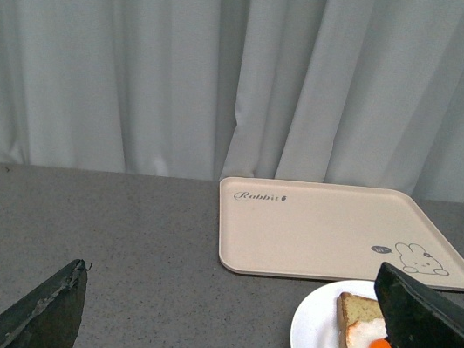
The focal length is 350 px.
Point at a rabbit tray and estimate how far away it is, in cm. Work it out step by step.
Location: (318, 224)
Endpoints: (218, 223), (448, 242)
Size in the image = √((448 - 218)² + (242 - 223)²) = 231 px
True size ≈ 38.4 cm
Distance from the camera = focal length · true size / size in the image = 350 · 38.4 / 231 = 58.2 cm
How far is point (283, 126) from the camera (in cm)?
64.6
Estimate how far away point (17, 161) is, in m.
0.725
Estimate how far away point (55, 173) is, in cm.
69.9
